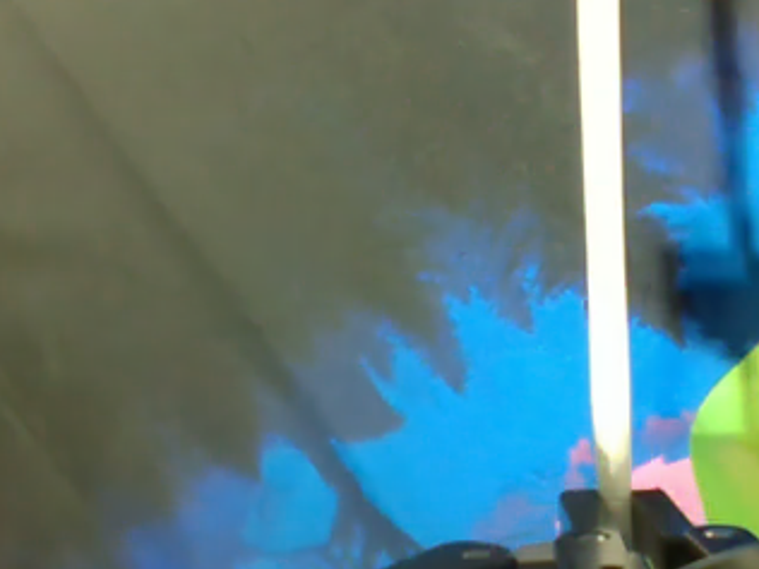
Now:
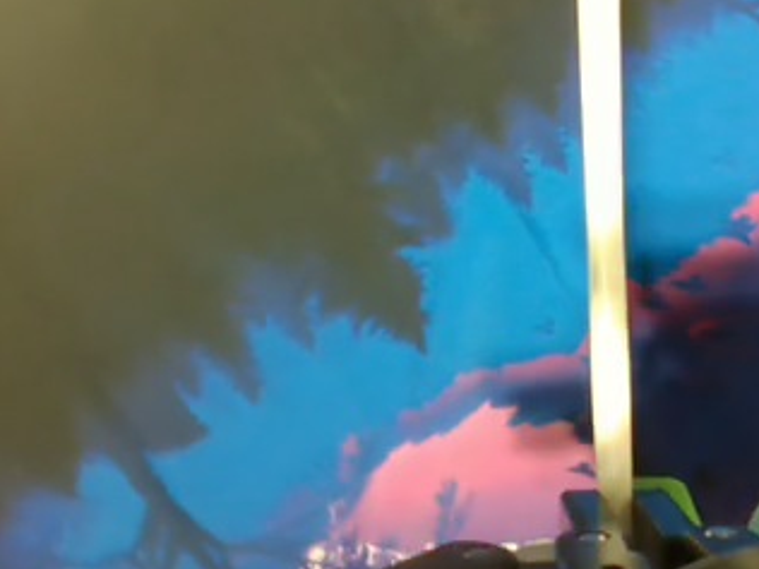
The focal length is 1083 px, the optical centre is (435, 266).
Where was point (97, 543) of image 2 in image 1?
[284, 533]
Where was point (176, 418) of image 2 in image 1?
[369, 408]
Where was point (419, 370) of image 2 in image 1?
[673, 364]
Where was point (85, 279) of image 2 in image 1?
[248, 235]
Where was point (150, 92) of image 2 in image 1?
out of view
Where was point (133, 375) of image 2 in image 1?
[312, 350]
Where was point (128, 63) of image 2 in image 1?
out of view
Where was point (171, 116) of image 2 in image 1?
[339, 26]
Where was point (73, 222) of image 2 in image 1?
[229, 164]
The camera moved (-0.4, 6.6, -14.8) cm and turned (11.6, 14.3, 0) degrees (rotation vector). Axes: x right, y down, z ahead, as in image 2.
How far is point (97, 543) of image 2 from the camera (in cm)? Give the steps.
In image 1: (284, 533)
Lens distortion: small
Corrected for the turn = (284, 533) rotated by (-11.6, -14.3, 0) degrees = (-33, 813)
Parallax in y = 813 - 543 = 270 px
Pixels from centre = 813 - 266 = 547 px
Depth = (focal length × move down - pixels from centre × move ahead) / parallax = (1083 × 6.6 - 547 × (-14.8)) / 270 = (7147.8 - (-8095.6)) / 270 = 15243.4 / 270 = 56.5 cm
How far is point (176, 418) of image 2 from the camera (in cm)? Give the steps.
In image 1: (369, 408)
Lens distortion: small
Corrected for the turn = (369, 408) rotated by (-11.6, -14.3, 0) degrees = (76, 655)
Parallax in y = 655 - 418 = 237 px
Pixels from centre = 655 - 266 = 389 px
Depth = (focal length × move down - pixels from centre × move ahead) / parallax = (1083 × 6.6 - 389 × (-14.8)) / 237 = (7147.8 - (-5757.2)) / 237 = 12905 / 237 = 54.5 cm
